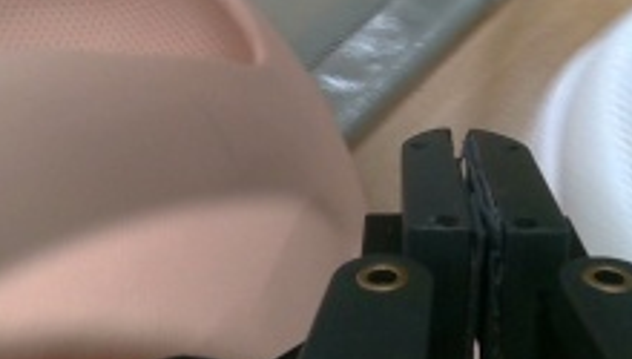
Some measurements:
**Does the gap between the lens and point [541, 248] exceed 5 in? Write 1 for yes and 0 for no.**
0

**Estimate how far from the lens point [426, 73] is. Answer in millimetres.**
204 mm or so.

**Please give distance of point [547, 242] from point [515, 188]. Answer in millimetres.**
Roughly 13 mm in a straight line.

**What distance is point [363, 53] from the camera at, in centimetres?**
21 cm or so.

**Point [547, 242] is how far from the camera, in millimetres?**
Approximately 75 mm.

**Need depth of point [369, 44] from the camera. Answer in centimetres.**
About 21 cm.

